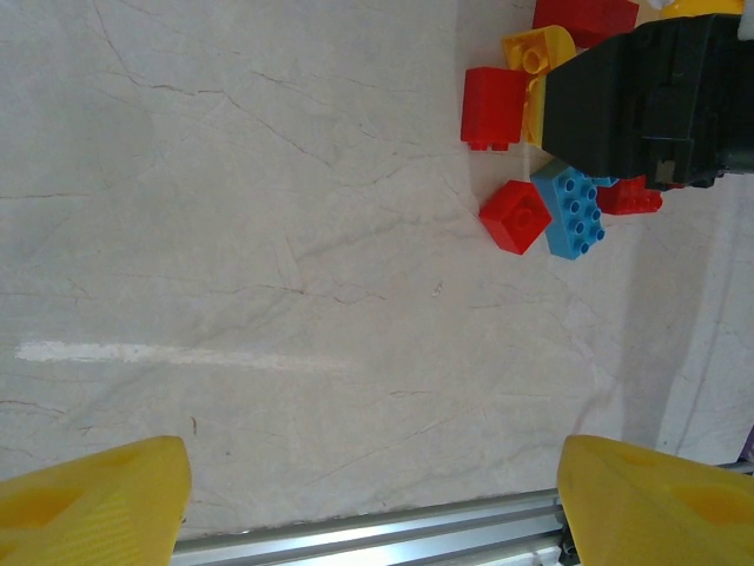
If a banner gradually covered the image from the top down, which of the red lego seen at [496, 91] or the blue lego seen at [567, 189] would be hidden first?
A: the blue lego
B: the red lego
B
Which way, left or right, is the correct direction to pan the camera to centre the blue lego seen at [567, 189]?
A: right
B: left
A
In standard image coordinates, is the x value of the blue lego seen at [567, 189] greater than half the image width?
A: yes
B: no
A
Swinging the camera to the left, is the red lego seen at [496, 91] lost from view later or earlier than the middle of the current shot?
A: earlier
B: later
A
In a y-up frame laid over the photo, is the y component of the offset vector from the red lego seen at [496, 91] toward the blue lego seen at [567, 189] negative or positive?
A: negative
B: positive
A
